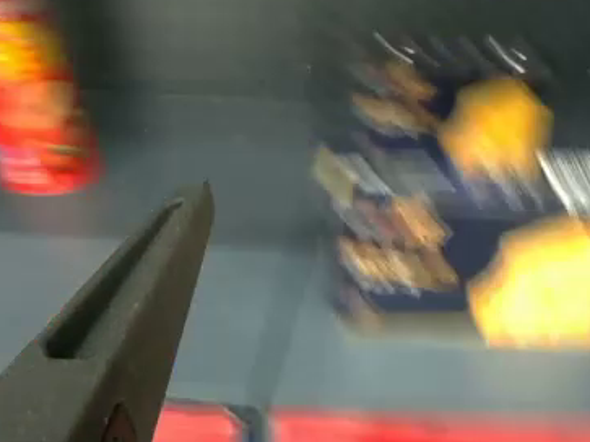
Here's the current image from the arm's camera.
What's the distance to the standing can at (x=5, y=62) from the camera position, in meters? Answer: approx. 0.461 m
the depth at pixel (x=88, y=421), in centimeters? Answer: approx. 7.5 cm
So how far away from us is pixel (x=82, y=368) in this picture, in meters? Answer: approx. 0.080 m
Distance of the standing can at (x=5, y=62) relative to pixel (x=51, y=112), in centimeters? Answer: approx. 5.2 cm
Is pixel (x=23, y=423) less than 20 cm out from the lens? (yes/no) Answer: yes
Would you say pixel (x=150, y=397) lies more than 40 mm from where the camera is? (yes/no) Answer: yes
